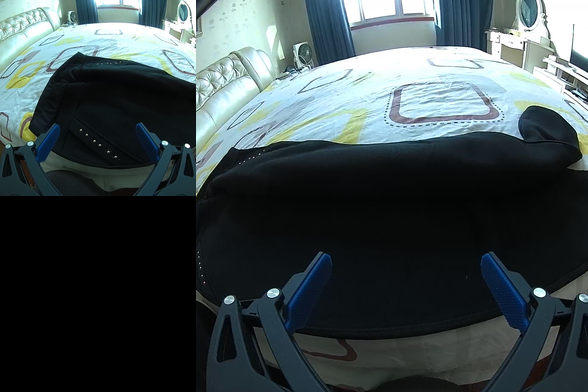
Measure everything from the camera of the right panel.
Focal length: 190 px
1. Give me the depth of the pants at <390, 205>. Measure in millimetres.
173 mm.
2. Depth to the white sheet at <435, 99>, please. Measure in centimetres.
33.3 cm.
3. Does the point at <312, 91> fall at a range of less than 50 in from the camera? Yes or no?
Yes.
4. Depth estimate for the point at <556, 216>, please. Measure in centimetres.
13.8 cm.
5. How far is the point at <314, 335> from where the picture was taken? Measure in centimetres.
11.1 cm.
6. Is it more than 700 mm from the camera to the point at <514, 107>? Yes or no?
No.
